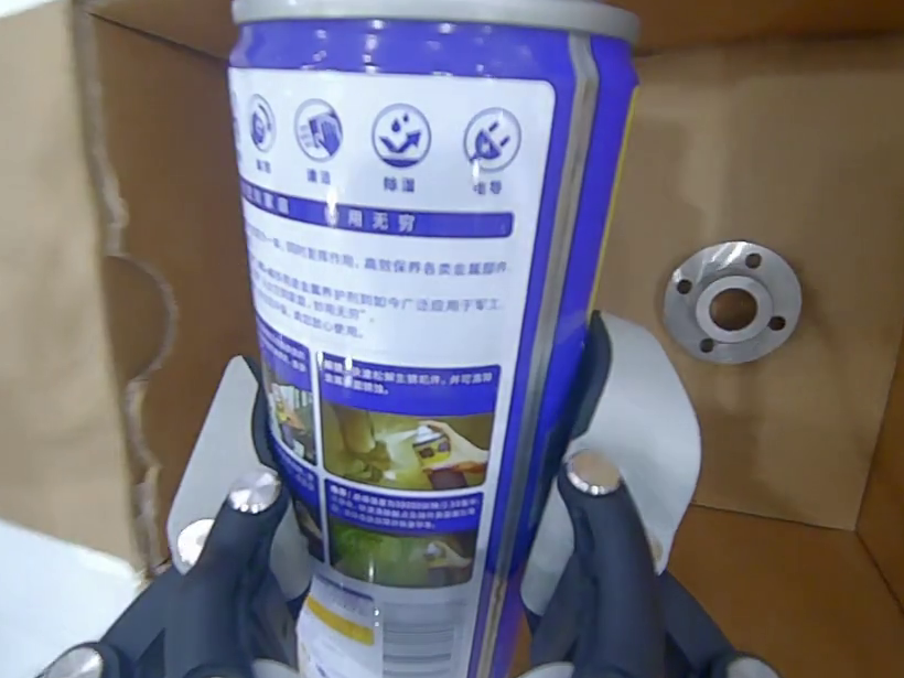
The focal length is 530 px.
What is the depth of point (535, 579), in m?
0.091
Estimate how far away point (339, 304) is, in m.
0.075
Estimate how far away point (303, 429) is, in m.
0.090
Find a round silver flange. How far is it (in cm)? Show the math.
Position in the image: (731, 300)
Endpoints: (664, 302), (800, 302)
Apparent span = 800 - 664 = 136 px
Real span: about 5.8 cm
Distance from the camera = focal length * real span / apparent span = 530 * 5.8 / 136 = 22.6 cm
